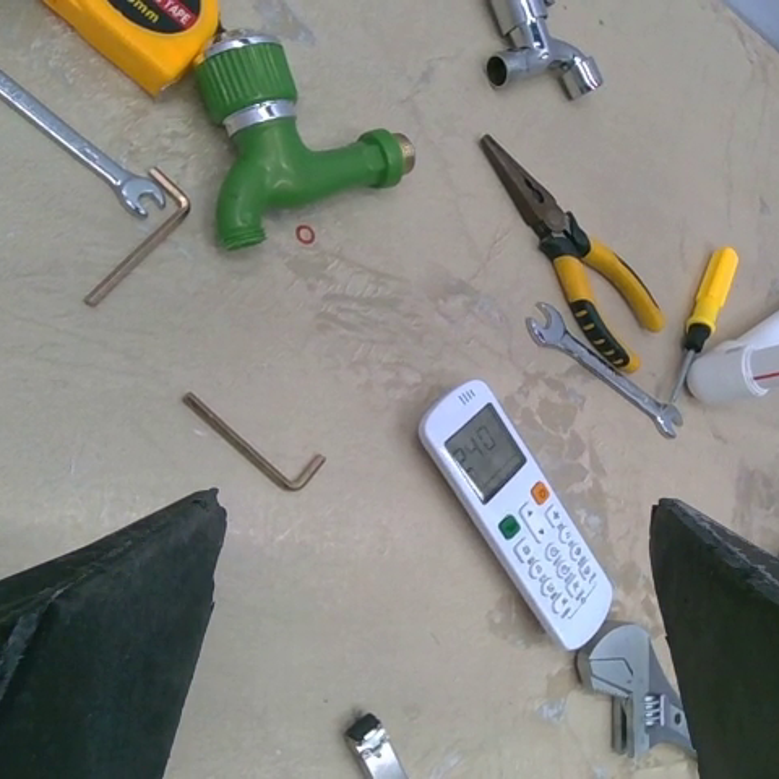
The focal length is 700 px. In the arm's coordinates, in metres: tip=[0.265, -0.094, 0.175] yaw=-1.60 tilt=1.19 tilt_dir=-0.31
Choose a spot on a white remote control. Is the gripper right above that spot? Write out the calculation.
White remote control: pixel (471, 438)
Going straight down, the gripper lands at: (215, 539)
Error right in the picture ≈ 0.109 m
Error up in the picture ≈ 0.050 m
Picture right, in the arm's axes = (cos(yaw), sin(yaw)) = (cos(-1.60), sin(-1.60)) = (-0.029, -1.000)
Picture up, in the arm's axes = (-sin(yaw), cos(yaw)) = (1.000, -0.029)
Move = error right × picture right + error up × picture up = 0.109 × (-0.029, -1.000) + 0.050 × (1.000, -0.029) = (0.047, -0.110) m
New position = tip + move = (0.265, -0.094) + (0.047, -0.110) = (0.312, -0.204) m
Distance to move = √(0.047² + (-0.110)²) = 0.120 m
Lined up (within 0.02 m)? 0.120 ≥ 0.02, so no
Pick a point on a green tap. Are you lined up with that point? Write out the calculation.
Green tap: pixel (279, 177)
Going straight down, the gripper lands at: (215, 539)
Error right in the picture ≈ 0.004 m
Error up in the picture ≈ 0.148 m
Picture right, in the arm's axes = (cos(yaw), sin(yaw)) = (cos(-1.60), sin(-1.60)) = (-0.029, -1.000)
Picture up, in the arm's axes = (-sin(yaw), cos(yaw)) = (1.000, -0.029)
Move = error right × picture right + error up × picture up = 0.004 × (-0.029, -1.000) + 0.148 × (1.000, -0.029) = (0.148, -0.008) m
New position = tip + move = (0.265, -0.094) + (0.148, -0.008) = (0.413, -0.102) m
Distance to move = √(0.148² + (-0.008)²) = 0.148 m
Lined up (within 0.02 m)? 0.148 ≥ 0.02, so no
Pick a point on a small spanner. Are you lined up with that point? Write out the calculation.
Small spanner: pixel (552, 336)
Going straight down, the gripper lands at: (215, 539)
Error right in the picture ≈ 0.176 m
Error up in the picture ≈ 0.120 m
Picture right, in the arm's axes = (cos(yaw), sin(yaw)) = (cos(-1.60), sin(-1.60)) = (-0.029, -1.000)
Picture up, in the arm's axes = (-sin(yaw), cos(yaw)) = (1.000, -0.029)
Move = error right × picture right + error up × picture up = 0.176 × (-0.029, -1.000) + 0.120 × (1.000, -0.029) = (0.115, -0.179) m
New position = tip + move = (0.265, -0.094) + (0.115, -0.179) = (0.380, -0.273) m
Distance to move = √(0.115² + (-0.179)²) = 0.213 m
Lined up (within 0.02 m)? 0.213 ≥ 0.02, so no
